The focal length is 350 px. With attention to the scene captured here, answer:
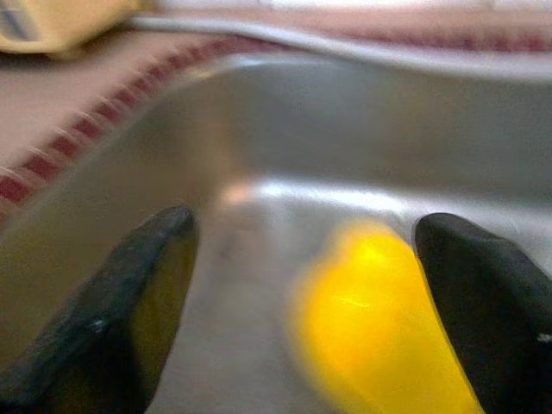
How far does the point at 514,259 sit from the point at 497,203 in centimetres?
26.8

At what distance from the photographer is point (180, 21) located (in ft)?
0.975

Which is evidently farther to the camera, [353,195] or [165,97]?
[353,195]

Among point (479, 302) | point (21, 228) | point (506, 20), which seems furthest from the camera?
point (506, 20)

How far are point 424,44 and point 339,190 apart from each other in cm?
14.1

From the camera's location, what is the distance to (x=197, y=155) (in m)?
0.296

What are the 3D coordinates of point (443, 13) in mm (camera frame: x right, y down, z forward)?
(141, -159, 285)

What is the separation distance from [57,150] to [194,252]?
14.8cm

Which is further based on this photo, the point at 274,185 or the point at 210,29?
the point at 274,185

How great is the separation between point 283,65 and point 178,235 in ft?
0.743

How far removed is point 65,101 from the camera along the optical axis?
0.229 metres

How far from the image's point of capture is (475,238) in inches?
2.98

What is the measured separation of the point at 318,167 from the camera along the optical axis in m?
0.328

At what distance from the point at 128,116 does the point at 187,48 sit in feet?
0.277

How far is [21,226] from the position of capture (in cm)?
17.3

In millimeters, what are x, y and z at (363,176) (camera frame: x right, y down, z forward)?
(82, -25, 319)

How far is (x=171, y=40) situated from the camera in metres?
0.289

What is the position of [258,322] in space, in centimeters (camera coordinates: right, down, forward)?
(-1.3, 9.5, 27.3)

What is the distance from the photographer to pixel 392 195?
0.319m

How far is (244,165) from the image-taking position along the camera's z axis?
32.8 centimetres

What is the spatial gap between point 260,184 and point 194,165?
0.232 feet

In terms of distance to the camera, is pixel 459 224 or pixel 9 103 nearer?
pixel 459 224

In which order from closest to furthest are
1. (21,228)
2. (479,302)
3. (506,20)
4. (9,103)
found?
(479,302) → (21,228) → (9,103) → (506,20)
